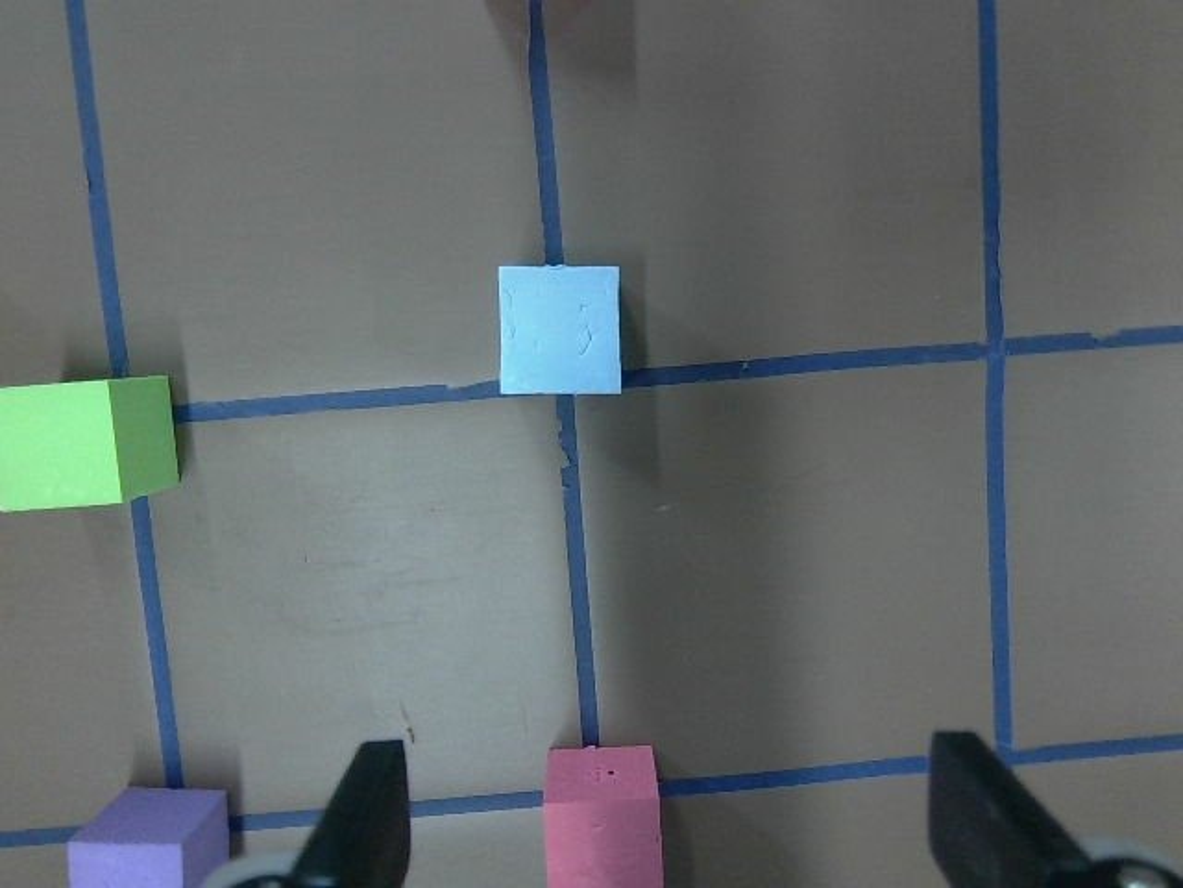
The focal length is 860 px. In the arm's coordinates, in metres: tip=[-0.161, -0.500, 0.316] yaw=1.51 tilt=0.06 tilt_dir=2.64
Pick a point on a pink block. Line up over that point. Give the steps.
Pink block: at (601, 805)
Where the gripper would land: (608, 517)
Offset right in the image ~ -0.008 m
Offset up in the image ~ -0.141 m
Image right, in the arm's axes = (cos(yaw), sin(yaw)) = (cos(1.51), sin(1.51)) = (0.061, 0.998)
Image up, in the arm's axes = (-sin(yaw), cos(yaw)) = (-0.998, 0.061)
Move = offset right * image right + offset up * image up = -0.008 * (0.061, 0.998) + (-0.141) * (-0.998, 0.061) = (0.140, -0.017) m
Target = tip + move = (-0.161, -0.500) + (0.140, -0.017) = (-0.021, -0.517) m
Distance to move = sqrt(0.140**2 + (-0.017)**2) = 0.141 m
Lined up already (within 0.02 m)? 0.141 >= 0.02, so no
